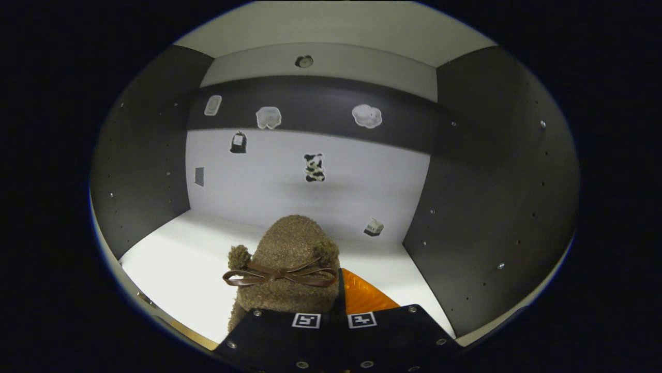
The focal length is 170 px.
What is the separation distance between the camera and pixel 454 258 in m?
0.162

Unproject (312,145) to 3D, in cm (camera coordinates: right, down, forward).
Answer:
(-3.3, -8.5, 26.5)

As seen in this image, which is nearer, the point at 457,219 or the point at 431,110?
the point at 457,219

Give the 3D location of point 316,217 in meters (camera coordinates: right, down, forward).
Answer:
(-0.029, 0.058, 0.308)

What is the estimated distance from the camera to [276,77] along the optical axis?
0.220 meters

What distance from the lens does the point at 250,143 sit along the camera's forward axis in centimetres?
26.0

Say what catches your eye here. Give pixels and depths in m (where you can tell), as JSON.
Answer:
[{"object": "fuzzy brown shoe", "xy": [289, 254]}, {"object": "white shelf", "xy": [176, 259]}, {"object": "back panel", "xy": [310, 181], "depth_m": 0.285}]

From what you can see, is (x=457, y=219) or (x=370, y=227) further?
(x=370, y=227)

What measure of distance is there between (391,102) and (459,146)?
0.468 feet

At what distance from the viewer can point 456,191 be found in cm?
19.2

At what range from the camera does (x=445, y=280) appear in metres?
0.161

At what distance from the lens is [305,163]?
0.275 m

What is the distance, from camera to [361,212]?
1.000ft

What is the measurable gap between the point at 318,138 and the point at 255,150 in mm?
115

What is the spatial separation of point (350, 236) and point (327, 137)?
220 mm

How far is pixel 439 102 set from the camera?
0.223m

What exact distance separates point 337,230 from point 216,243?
237 millimetres
